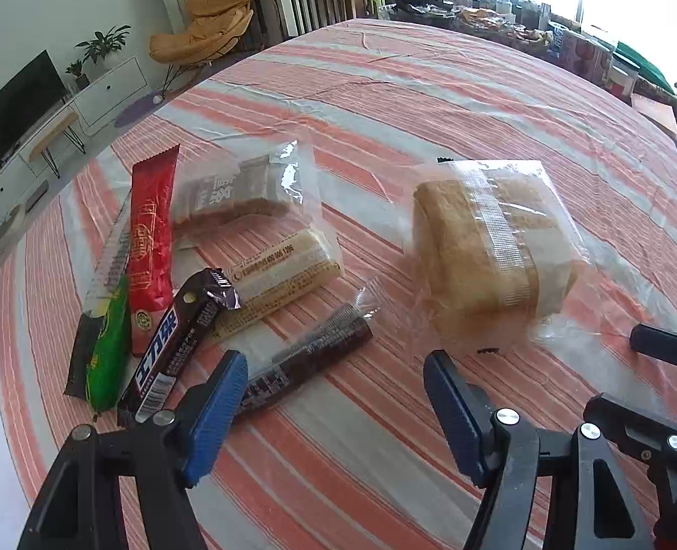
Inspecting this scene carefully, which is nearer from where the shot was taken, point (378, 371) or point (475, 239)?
point (475, 239)

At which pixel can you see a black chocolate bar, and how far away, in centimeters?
[174,346], 13.7 centimeters

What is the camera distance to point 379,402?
138mm

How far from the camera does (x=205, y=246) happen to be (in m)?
0.202

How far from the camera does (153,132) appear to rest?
323 millimetres

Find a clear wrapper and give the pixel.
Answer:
[309, 366]

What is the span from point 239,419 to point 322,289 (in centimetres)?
8.4

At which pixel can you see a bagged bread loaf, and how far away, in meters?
(485, 251), 0.119 meters

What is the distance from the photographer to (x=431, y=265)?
132mm

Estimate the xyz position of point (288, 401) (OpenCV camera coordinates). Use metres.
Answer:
(-0.025, 0.063, 0.143)

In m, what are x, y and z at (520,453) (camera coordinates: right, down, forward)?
(0.044, 0.043, 0.056)

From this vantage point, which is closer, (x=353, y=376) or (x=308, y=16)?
(x=353, y=376)

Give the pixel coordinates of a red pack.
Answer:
(151, 241)

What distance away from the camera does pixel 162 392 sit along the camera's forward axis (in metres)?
0.135

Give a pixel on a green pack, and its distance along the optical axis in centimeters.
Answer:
(104, 346), 14.3 centimeters

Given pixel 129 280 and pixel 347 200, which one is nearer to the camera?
pixel 129 280

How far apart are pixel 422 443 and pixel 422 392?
0.025 m

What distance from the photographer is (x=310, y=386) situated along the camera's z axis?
0.146m

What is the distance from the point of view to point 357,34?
1.442ft

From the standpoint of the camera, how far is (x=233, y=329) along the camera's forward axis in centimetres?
16.0

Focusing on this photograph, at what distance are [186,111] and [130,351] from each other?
33.5 centimetres

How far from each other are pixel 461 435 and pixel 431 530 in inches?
2.99

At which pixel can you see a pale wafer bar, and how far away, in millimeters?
(284,271), 163 millimeters
